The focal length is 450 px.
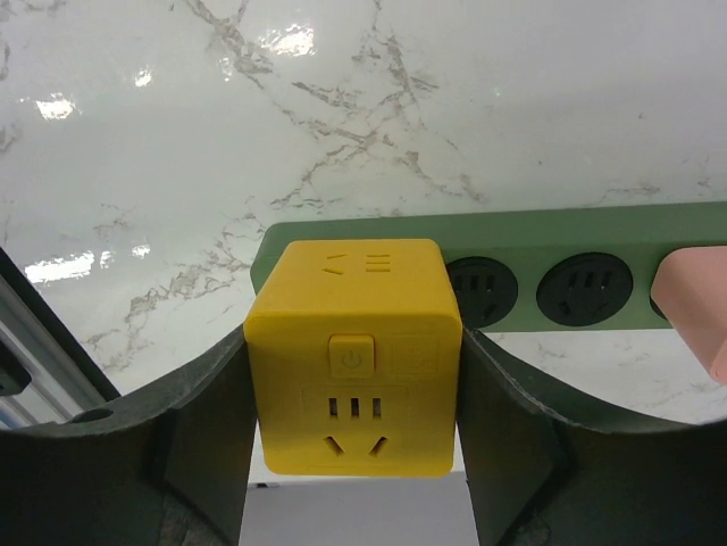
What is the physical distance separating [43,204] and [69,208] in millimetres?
12

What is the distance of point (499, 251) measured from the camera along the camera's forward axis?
0.174m

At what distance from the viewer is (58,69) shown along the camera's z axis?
17.2 cm

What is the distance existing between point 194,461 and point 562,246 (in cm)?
14.7

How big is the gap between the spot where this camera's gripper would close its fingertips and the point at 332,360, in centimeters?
2.9

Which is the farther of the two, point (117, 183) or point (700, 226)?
point (117, 183)

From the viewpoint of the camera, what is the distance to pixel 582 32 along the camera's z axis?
0.152m

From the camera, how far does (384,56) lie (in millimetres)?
161

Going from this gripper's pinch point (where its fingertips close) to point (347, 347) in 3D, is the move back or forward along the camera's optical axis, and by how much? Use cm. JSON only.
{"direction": "back", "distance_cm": 3.1}

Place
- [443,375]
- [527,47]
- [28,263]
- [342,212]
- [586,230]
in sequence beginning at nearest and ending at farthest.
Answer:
1. [443,375]
2. [527,47]
3. [586,230]
4. [342,212]
5. [28,263]

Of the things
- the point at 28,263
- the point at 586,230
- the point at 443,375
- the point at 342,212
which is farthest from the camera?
the point at 28,263

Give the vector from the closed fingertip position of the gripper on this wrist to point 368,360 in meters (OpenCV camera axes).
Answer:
(0.004, 0.002, -0.029)

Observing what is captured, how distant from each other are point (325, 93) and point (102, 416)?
13.6 cm

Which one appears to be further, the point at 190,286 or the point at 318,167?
the point at 190,286

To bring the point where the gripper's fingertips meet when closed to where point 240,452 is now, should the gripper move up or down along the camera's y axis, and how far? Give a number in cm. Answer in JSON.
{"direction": "down", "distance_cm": 2.7}

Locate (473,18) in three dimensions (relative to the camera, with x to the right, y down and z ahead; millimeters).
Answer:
(38, -88, 152)

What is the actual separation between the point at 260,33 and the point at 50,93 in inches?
3.63

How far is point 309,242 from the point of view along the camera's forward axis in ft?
0.541

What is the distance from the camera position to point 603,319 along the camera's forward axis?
0.185 m

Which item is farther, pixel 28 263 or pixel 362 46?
pixel 28 263

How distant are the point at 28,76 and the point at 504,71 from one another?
0.185m

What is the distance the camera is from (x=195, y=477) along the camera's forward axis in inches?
3.45

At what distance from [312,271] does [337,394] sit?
3.9cm

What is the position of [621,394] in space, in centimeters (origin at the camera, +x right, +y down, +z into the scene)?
(15.0, 6.9, 25.4)

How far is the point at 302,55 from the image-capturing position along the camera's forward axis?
0.162 metres

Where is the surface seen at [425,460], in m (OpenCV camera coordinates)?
(0.019, 0.057, 0.135)

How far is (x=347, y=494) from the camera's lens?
37.2cm
